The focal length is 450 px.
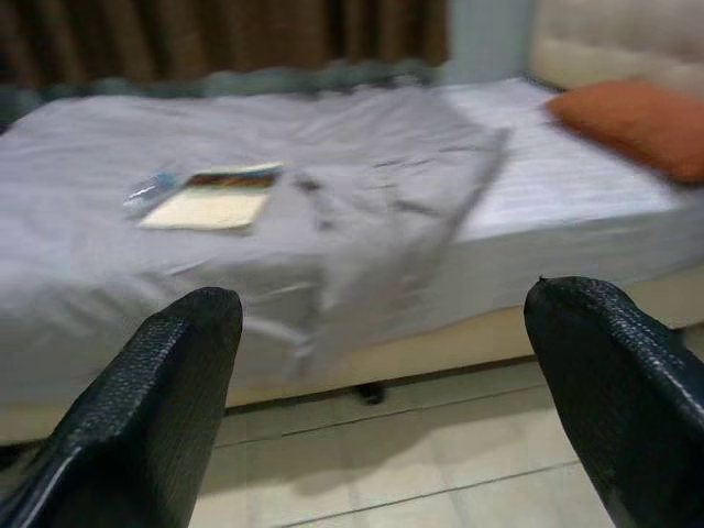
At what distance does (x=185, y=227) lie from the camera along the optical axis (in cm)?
76.9

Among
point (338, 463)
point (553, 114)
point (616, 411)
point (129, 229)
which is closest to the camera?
point (616, 411)

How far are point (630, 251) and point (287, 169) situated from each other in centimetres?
71.8

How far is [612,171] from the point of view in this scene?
0.950 m

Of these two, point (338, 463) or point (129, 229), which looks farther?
point (338, 463)

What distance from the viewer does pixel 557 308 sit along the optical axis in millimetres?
87

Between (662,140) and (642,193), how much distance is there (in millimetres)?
116

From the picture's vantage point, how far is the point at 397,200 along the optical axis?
776 millimetres

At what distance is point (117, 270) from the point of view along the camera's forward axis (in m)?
0.687

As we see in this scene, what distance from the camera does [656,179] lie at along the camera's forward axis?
912mm

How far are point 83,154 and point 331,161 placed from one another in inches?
23.24

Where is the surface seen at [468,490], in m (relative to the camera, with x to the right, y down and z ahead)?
(0.212, 0.430, 0.846)

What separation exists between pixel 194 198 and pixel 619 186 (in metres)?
0.847

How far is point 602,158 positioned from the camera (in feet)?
3.274

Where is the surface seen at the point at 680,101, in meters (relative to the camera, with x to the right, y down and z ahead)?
(0.691, -0.346, 0.947)

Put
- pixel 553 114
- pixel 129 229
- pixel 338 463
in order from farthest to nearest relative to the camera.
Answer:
pixel 553 114 > pixel 338 463 > pixel 129 229

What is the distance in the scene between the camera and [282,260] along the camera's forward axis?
28.70 inches

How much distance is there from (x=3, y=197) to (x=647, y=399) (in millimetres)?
1093

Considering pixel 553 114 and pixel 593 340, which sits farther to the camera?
pixel 553 114

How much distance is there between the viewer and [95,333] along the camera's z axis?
684 millimetres

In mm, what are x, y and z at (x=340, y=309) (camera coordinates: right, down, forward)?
(-25, 74, 718)

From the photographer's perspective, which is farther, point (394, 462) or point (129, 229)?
point (394, 462)

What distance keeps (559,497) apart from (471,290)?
420 millimetres
